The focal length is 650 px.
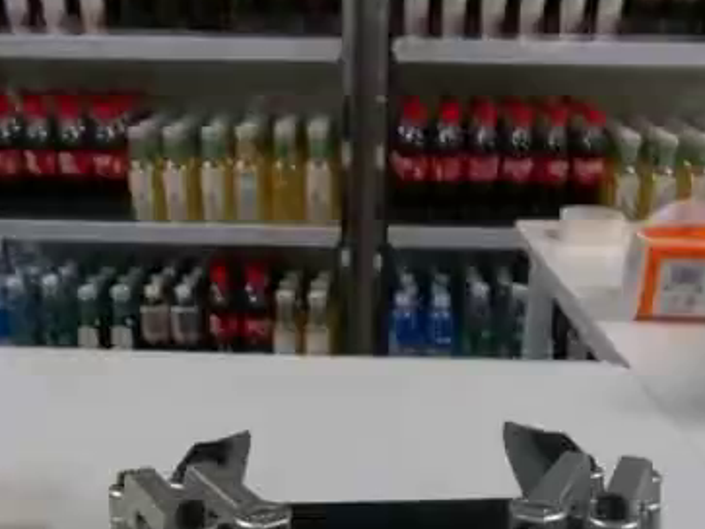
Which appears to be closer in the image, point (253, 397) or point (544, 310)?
point (253, 397)

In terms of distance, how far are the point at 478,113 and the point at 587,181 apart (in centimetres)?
26.0

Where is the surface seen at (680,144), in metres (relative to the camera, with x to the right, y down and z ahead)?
(0.654, -0.236, 1.280)

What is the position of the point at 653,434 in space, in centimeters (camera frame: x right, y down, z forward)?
(23.0, 12.9, 47.7)

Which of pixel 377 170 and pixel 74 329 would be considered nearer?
pixel 377 170

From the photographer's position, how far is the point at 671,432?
0.480 metres

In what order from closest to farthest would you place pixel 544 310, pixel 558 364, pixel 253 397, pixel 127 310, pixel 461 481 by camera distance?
pixel 461 481
pixel 253 397
pixel 558 364
pixel 544 310
pixel 127 310

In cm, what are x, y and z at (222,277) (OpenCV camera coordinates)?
(-28.0, 2.9, 139.8)

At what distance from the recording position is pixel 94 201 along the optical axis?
1378mm

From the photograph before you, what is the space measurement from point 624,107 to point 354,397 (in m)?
1.297

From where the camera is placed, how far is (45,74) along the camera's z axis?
1.582m

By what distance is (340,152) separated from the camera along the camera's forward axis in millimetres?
1231

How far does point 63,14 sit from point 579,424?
124.2cm

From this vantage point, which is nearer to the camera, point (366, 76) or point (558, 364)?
point (558, 364)

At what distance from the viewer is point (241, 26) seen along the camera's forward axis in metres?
1.294

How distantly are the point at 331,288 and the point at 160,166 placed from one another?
0.439m

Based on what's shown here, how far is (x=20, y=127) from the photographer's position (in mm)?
1337

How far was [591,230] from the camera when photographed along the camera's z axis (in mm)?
999

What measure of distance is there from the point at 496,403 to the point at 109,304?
3.711 feet

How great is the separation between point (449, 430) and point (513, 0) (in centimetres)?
103.6

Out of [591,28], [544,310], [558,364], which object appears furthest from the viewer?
[591,28]

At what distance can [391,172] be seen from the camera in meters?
1.309

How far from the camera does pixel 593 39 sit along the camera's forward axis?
1.260 meters
